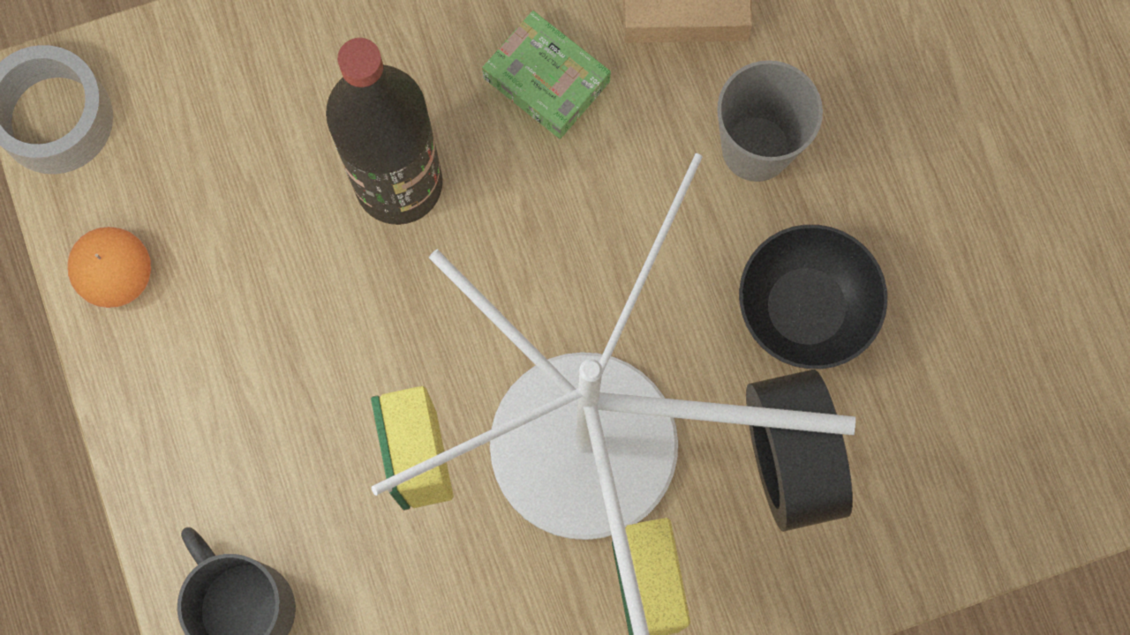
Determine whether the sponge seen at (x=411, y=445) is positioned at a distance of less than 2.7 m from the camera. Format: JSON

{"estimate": true}

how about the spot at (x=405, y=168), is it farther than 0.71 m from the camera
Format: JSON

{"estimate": true}

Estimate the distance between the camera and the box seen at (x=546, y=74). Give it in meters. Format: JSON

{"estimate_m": 1.50}

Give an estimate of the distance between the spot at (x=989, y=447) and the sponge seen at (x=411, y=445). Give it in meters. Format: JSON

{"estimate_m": 0.56}

